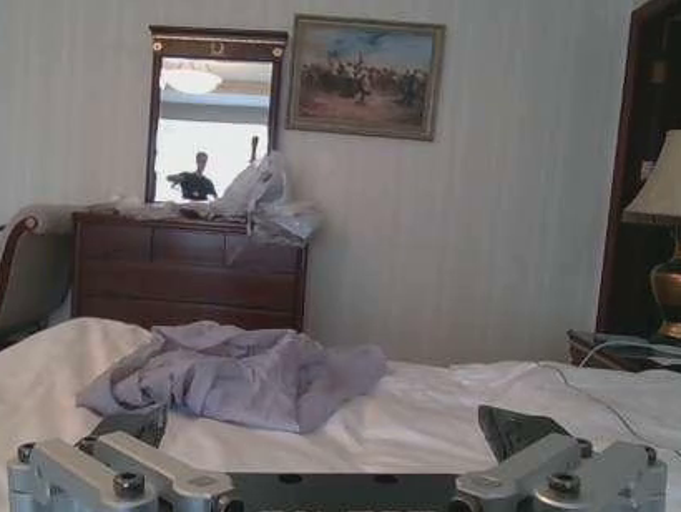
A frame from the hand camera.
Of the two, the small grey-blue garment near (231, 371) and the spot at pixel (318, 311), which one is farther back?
The spot at pixel (318, 311).
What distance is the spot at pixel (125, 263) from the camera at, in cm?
310.9 cm.
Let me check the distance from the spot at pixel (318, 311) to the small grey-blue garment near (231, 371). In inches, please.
98.8 in.
